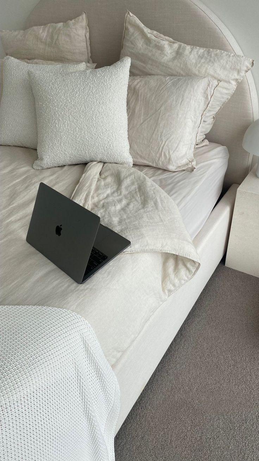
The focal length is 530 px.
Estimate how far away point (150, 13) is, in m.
2.73
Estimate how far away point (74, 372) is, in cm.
167.7
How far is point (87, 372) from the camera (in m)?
1.71
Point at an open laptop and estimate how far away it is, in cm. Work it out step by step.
Location: (71, 235)
Opposite edges: (34, 206), (107, 263)
Apparent size = sqrt((107 - 34)^2 + (263 - 206)^2) = 93 px
Physical size ≈ 33.8 cm
Distance = focal length * physical size / apparent size = 530 * 33.8 / 93 = 192.6 cm
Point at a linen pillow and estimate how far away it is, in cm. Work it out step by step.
Location: (183, 63)
Opposite edges: (123, 35), (235, 87)
Apparent size = sqrt((235 - 123)^2 + (87 - 35)^2) = 123 px
Physical size ≈ 60.9 cm
Distance = focal length * physical size / apparent size = 530 * 60.9 / 123 = 262.4 cm
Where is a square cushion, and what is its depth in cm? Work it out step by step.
Location: (82, 116)
Opposite edges: (39, 169), (124, 57)
Apparent size = sqrt((124 - 39)^2 + (169 - 57)^2) = 141 px
Physical size ≈ 65.0 cm
Distance = focal length * physical size / apparent size = 530 * 65.0 / 141 = 244.3 cm
